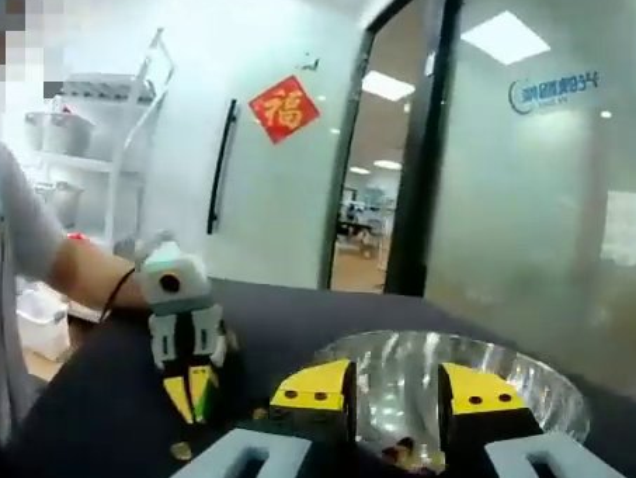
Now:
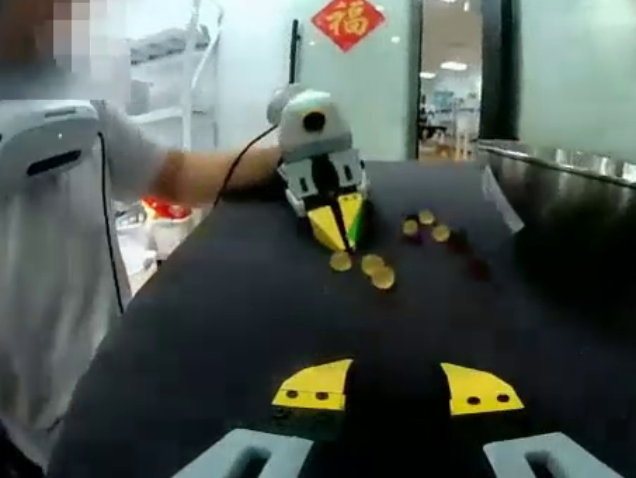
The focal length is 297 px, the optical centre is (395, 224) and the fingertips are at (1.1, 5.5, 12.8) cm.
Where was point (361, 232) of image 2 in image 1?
[210, 406]
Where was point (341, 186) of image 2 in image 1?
[196, 354]
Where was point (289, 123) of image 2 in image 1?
[147, 281]
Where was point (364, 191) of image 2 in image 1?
[217, 360]
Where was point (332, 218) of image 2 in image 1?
[182, 390]
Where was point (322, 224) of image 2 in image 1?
[173, 395]
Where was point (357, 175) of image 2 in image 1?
[211, 342]
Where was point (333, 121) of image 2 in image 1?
[188, 284]
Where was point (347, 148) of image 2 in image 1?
[208, 307]
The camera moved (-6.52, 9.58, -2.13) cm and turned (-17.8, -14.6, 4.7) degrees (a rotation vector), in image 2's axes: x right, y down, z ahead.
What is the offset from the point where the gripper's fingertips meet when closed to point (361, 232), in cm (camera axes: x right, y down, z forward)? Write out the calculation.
In image 1: (210, 406)
Lens distortion: too large to triangulate
Depth ≈ 25.4 cm
Right of the camera = (x − centre x) × depth ÷ focal length = (361 − 395) × 25.4 ÷ 297 = -2.9 cm
Down from the camera = (y − centre y) × depth ÷ focal length = (232 − 224) × 25.4 ÷ 297 = 0.7 cm
Offset = (right, down, depth) − fingertips = (-2.9, 0.7, 25.4) − (1.1, 5.5, 12.8) = (-4.0, -4.8, 12.6) cm
Between the fingers? no
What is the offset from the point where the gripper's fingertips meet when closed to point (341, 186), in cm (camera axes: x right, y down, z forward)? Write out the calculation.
In image 1: (196, 354)
Lens distortion: too large to triangulate
Depth ≈ 27.9 cm
Right of the camera = (x − centre x) × depth ÷ focal length = (341 − 395) × 27.9 ÷ 297 = -5.1 cm
Down from the camera = (y − centre y) × depth ÷ focal length = (186 − 224) × 27.9 ÷ 297 = -3.6 cm
Offset = (right, down, depth) − fingertips = (-5.1, -3.6, 27.9) − (1.1, 5.5, 12.8) = (-6.2, -9.1, 15.1) cm
Between the fingers? no
